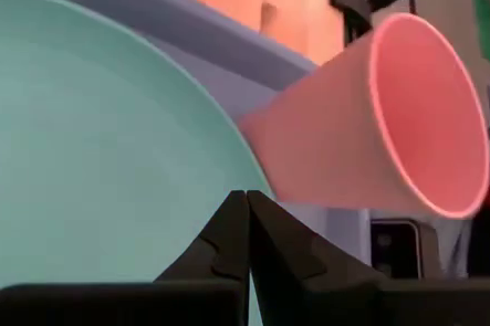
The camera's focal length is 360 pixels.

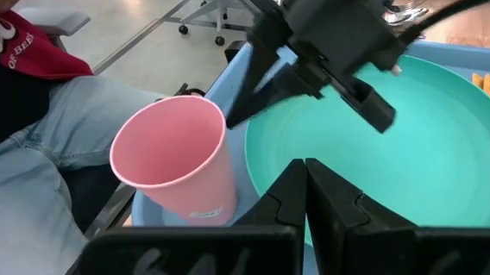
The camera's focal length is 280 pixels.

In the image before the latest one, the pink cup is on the right.
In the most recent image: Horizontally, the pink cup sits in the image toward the left.
